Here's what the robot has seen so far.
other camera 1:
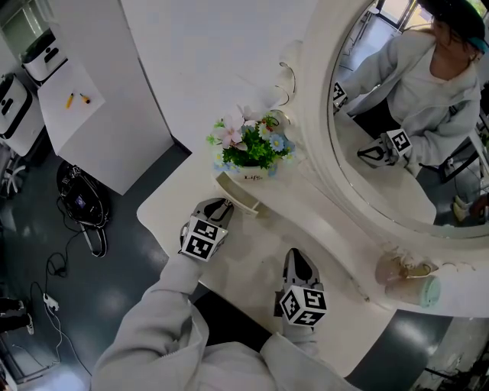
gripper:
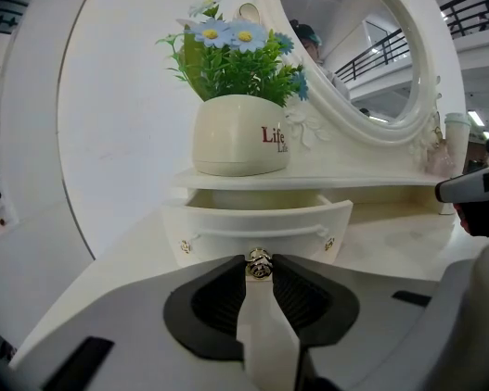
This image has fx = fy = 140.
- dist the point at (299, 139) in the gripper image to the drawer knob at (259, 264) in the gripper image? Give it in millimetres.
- approx. 217 millimeters
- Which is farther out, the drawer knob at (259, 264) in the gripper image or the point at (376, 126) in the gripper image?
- the point at (376, 126) in the gripper image
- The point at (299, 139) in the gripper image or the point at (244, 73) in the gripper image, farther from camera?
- the point at (299, 139) in the gripper image
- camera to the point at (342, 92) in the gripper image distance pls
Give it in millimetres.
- approx. 206 millimeters
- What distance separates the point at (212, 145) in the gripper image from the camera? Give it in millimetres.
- approx. 122 millimeters
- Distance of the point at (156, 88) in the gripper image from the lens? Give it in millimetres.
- approx. 228 millimeters
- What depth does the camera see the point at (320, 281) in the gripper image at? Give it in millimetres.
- approx. 61 millimeters
